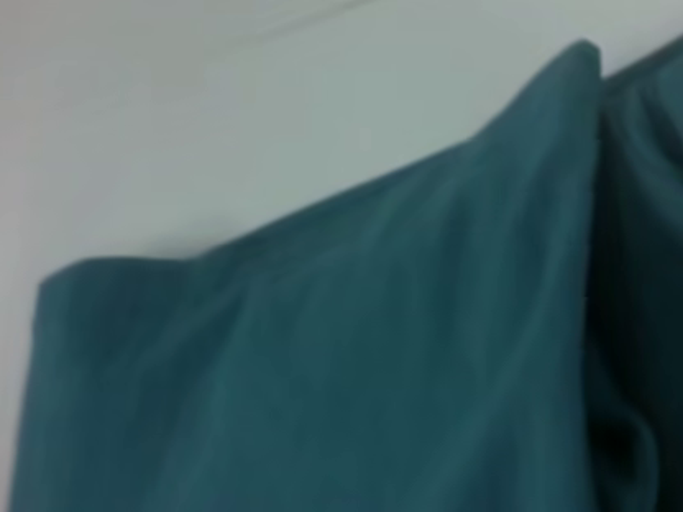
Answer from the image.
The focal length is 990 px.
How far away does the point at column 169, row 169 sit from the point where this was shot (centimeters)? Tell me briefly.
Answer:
The point at column 169, row 169 lies at roughly 43.0 centimeters from the camera.
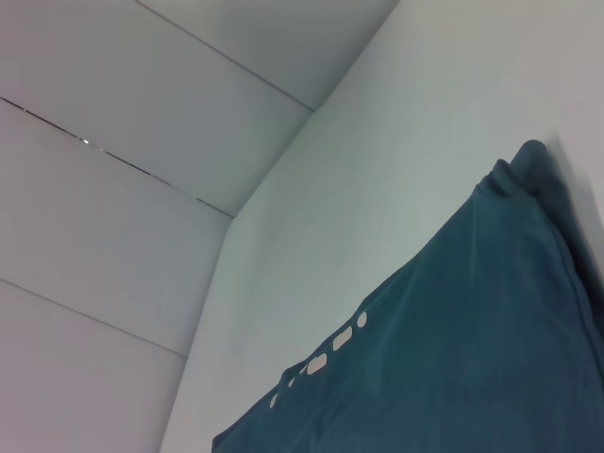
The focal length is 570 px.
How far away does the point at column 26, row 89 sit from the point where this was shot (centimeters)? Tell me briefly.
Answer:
The point at column 26, row 89 lies at roughly 112.3 centimeters from the camera.
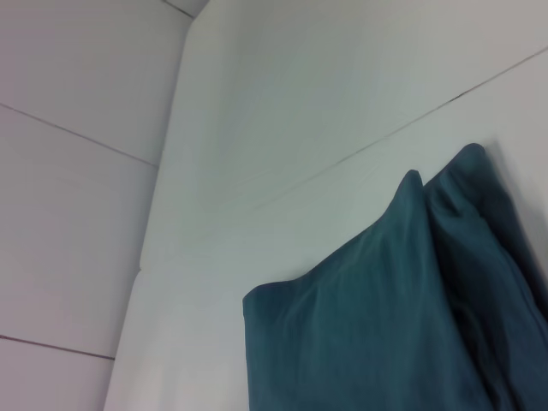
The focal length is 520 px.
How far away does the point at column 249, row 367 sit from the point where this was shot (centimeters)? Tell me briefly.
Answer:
The point at column 249, row 367 lies at roughly 53.9 centimeters from the camera.
